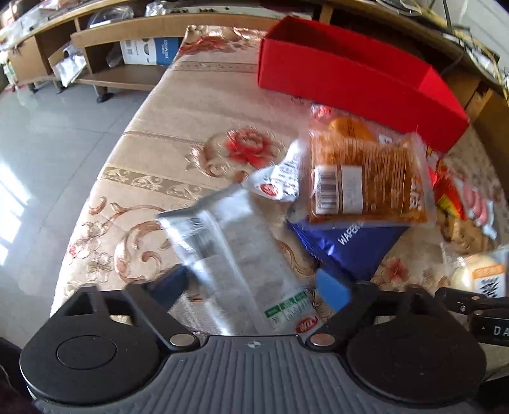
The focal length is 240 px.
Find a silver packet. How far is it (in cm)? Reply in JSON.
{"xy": [251, 292], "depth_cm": 13.5}
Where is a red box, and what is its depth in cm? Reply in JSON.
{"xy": [340, 68], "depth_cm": 21.6}
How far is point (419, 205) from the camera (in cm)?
17.4
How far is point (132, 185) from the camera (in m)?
0.185
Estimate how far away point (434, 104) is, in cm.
20.0
